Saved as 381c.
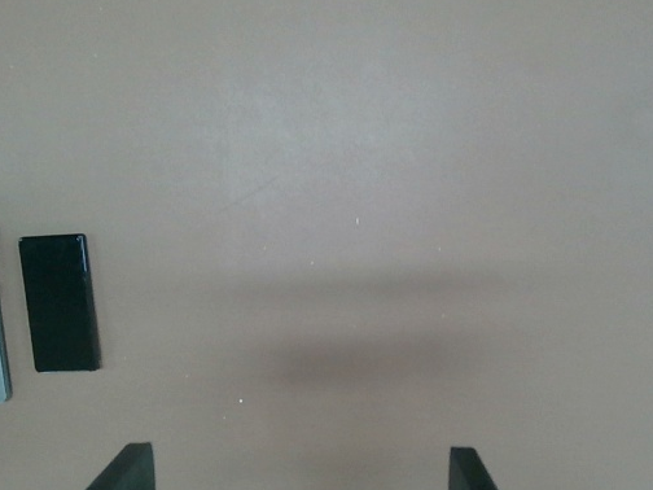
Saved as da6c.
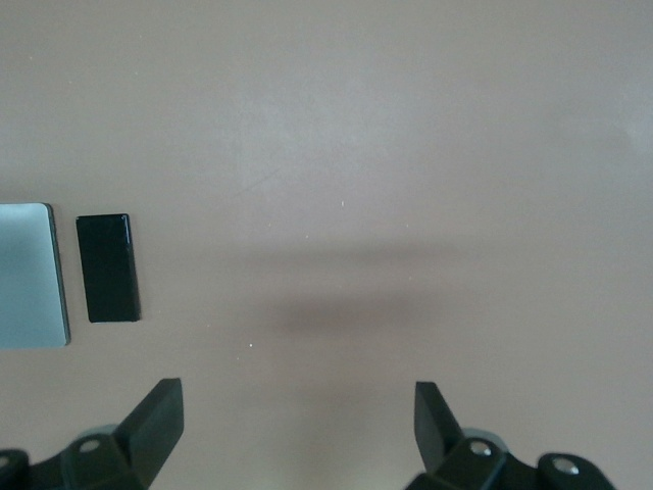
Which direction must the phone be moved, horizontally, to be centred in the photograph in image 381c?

right

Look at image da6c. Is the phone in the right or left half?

left

